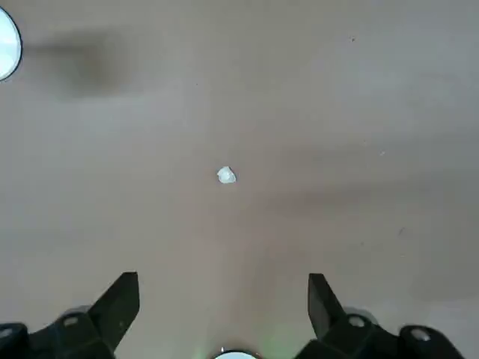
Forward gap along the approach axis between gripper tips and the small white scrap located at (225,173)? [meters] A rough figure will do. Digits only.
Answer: 0.42
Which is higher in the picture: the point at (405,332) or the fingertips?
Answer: the fingertips
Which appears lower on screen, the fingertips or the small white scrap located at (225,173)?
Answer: the fingertips
